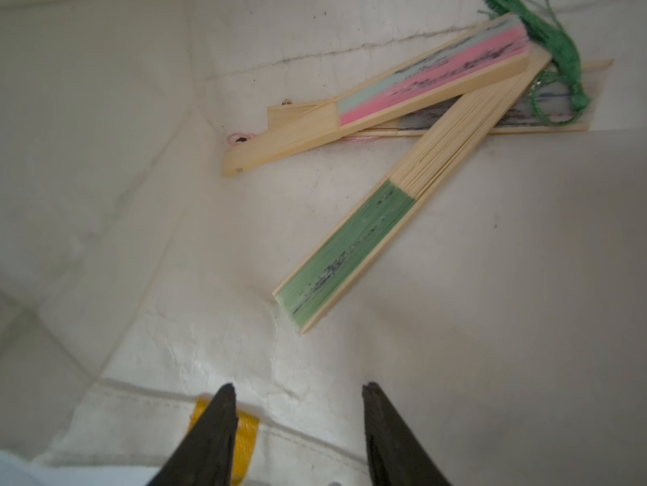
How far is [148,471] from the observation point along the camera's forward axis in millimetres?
186

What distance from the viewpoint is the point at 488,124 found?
16.3cm

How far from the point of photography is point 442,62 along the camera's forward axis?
0.168 metres

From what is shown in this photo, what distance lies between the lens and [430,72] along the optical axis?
0.558 feet

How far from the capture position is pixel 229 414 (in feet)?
0.273

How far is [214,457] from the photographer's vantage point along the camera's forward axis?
0.229 ft

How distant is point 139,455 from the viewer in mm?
190
